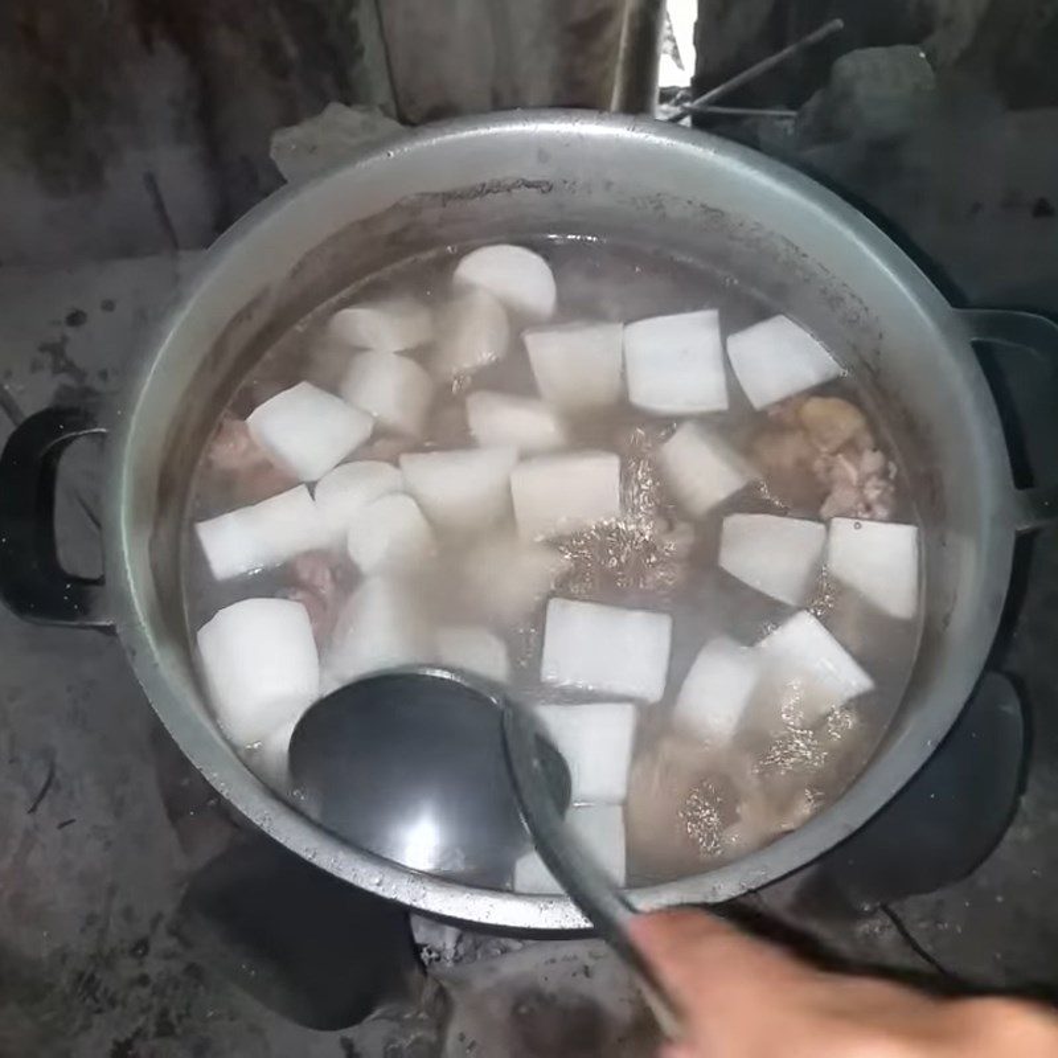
Input: How wide is the piece of meat at (677,810) from the gripper's point of view? Measure in metres.
Output: 0.058 m
Input: How much distance separates the camera from the metal ladle at (456,791)? Measure in metres.
Output: 0.696 m
Input: Give your best guess for how wide the aluminum pot rim at (448,890) is. Measure in metres.
Output: 0.329 m
